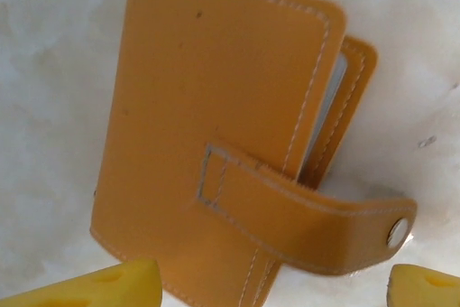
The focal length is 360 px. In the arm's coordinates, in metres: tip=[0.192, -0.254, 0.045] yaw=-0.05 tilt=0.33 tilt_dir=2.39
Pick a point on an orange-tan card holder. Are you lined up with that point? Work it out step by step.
Orange-tan card holder: at (216, 111)
Where the gripper would land: (280, 265)
Offset right in the image ≈ -0.019 m
Offset up in the image ≈ 0.043 m
Image right, in the arm's axes = (cos(yaw), sin(yaw)) = (cos(-0.05), sin(-0.05)) = (0.999, -0.050)
Image up, in the arm's axes = (-sin(yaw), cos(yaw)) = (0.050, 0.999)
Move = offset right · image right + offset up · image up = -0.019 · (0.999, -0.050) + 0.043 · (0.050, 0.999) = (-0.017, 0.044) m
Goal = tip + move = (0.192, -0.254) + (-0.017, 0.044) = (0.175, -0.210) m
Distance to move = √((-0.017)² + 0.044²) = 0.047 m
Lined up (within 0.02 m)? 0.047 ≥ 0.02, so no
